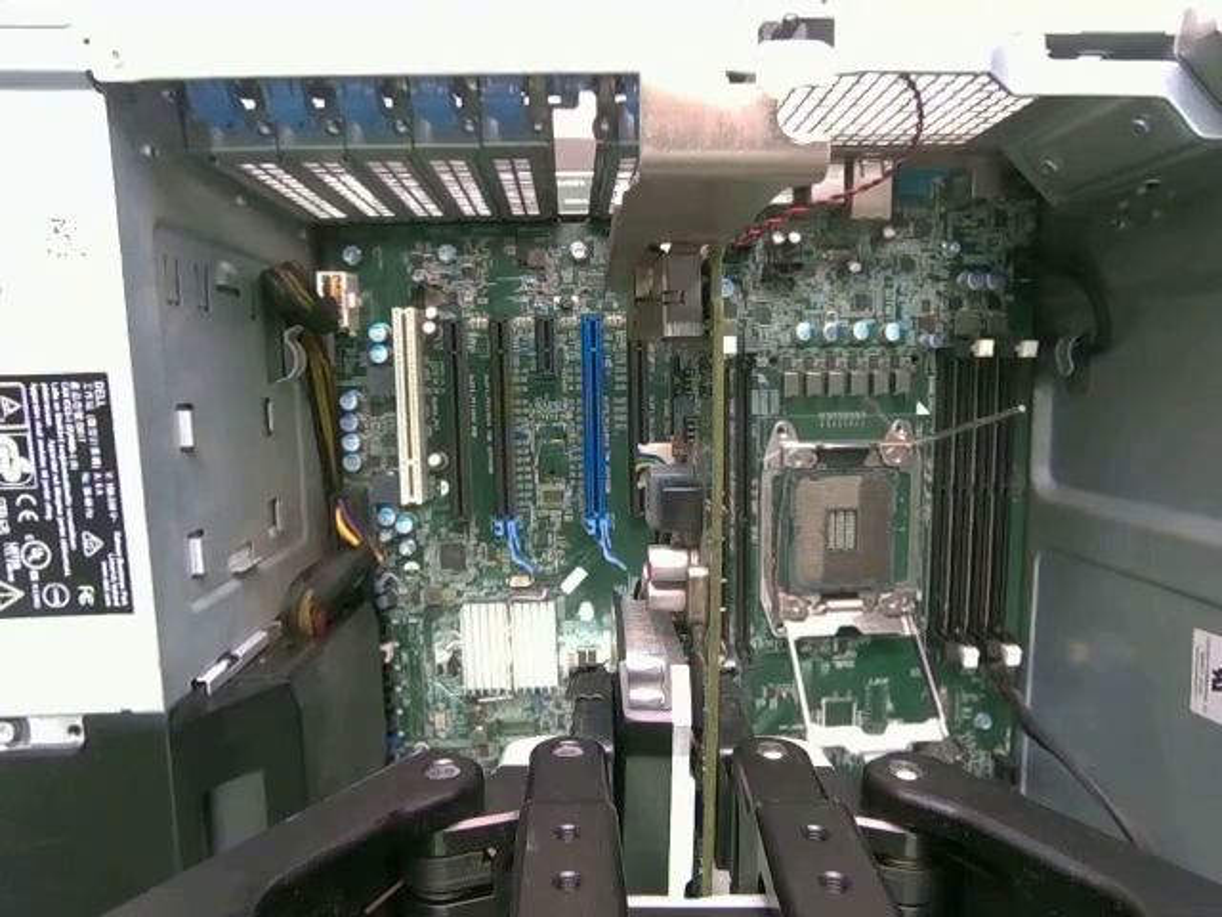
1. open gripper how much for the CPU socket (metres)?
Approx. 0.077 m.
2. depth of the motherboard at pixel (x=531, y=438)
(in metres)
Approx. 0.343 m.
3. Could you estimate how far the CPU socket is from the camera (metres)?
Approx. 0.351 m.
